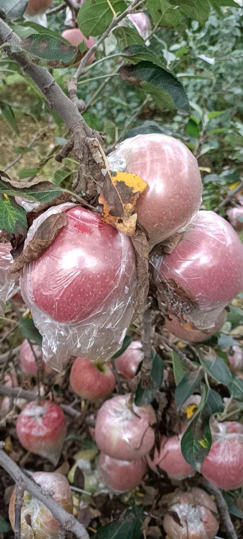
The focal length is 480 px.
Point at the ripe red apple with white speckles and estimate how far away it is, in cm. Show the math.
Position in the image: (161, 182)
Edges: (145, 135), (178, 229)
Apparent span = √((178 - 145)² + (229 - 135)²) = 100 px
Real span ≈ 7.6 cm
Distance = focal length · real span / apparent span = 480 · 7.6 / 100 = 36.5 cm
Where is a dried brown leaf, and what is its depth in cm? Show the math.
Position in the image: (141, 269)
Edges: (139, 230), (141, 312)
Apparent span = √((141 - 139)² + (312 - 230)²) = 82 px
Real span ≈ 6.0 cm
Distance = focal length · real span / apparent span = 480 · 6.0 / 82 = 35.1 cm
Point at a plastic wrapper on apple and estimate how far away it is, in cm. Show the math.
Position in the image: (80, 288)
Edges: (77, 354), (83, 209)
Apparent span = √((83 - 77)² + (354 - 209)²) = 145 px
Real span ≈ 10.4 cm
Distance = focal length · real span / apparent span = 480 · 10.4 / 145 = 34.4 cm
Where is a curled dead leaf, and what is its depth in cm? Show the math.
Position in the image: (40, 241)
Edges: (12, 272), (65, 212)
Apparent span = √((65 - 12)² + (272 - 212)²) = 80 px
Real span ≈ 5.5 cm
Distance = focal length · real span / apparent span = 480 · 5.5 / 80 = 33.0 cm
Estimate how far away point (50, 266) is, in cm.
33.2
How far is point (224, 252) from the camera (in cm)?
40.2
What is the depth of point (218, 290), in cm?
40.1
